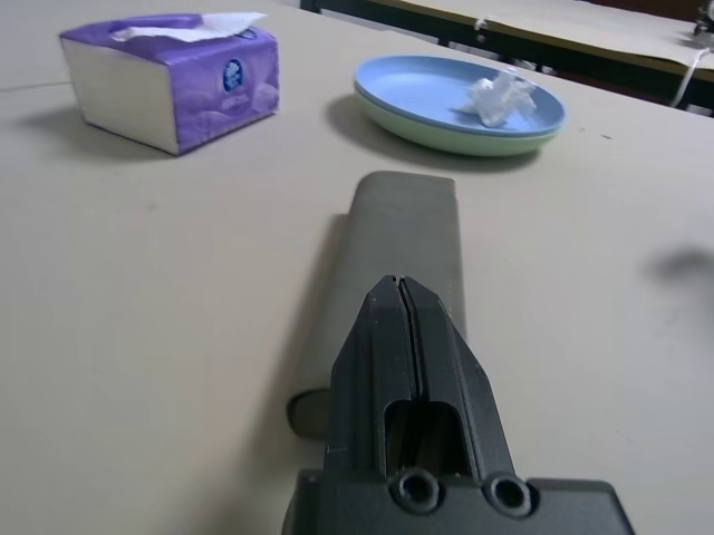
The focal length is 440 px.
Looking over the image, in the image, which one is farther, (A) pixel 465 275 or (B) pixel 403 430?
(A) pixel 465 275

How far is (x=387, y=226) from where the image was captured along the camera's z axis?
0.206 meters

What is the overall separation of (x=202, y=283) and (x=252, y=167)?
0.123 m

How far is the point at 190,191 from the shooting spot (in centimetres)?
26.5

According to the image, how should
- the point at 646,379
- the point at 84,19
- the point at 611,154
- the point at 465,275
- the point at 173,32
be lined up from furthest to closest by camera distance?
the point at 84,19, the point at 611,154, the point at 173,32, the point at 465,275, the point at 646,379

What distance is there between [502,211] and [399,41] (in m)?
0.493

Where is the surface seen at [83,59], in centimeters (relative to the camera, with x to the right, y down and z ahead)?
(-17.5, -13.4, 28.1)

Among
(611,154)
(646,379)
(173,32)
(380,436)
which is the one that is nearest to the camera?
(380,436)

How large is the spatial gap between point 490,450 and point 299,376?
0.081 m

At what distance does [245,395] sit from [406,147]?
261mm

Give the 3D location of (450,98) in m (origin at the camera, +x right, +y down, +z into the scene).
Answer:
(0.093, -0.169, 0.437)

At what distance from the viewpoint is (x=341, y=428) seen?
79 millimetres

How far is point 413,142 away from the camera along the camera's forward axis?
362 millimetres

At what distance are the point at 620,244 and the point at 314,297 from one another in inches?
8.10

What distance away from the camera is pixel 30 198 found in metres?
0.236

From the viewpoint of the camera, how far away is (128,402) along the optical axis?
0.499ft

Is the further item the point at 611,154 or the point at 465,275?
the point at 611,154

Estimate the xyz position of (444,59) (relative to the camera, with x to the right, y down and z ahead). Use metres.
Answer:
(0.094, -0.222, 0.466)

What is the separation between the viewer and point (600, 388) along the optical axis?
18.5cm

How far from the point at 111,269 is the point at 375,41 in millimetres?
589

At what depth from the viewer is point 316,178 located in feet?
0.979

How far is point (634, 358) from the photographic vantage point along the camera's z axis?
0.661 ft
